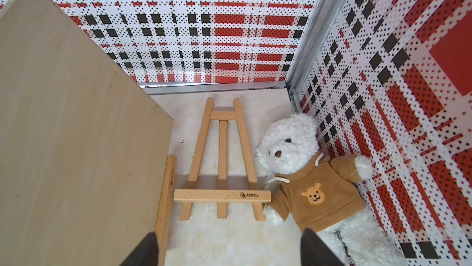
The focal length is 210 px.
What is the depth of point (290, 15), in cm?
47.9
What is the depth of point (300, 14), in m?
0.48
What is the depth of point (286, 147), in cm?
40.8
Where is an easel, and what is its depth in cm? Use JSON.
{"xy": [221, 196], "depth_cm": 40.9}
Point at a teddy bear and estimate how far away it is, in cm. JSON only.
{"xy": [317, 194], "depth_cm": 38.3}
